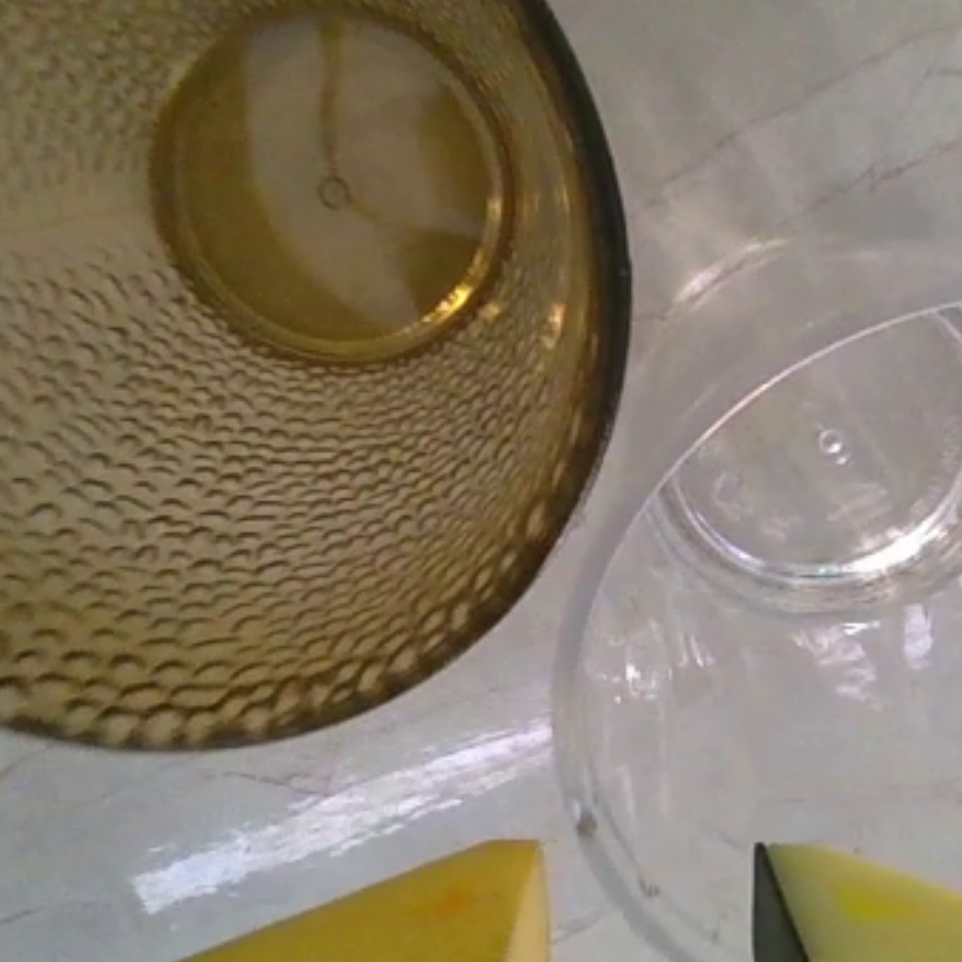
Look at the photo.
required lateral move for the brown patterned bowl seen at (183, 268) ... left
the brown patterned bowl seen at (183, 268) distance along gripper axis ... 7.4 cm
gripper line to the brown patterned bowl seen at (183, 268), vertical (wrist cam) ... up: 3.3 cm
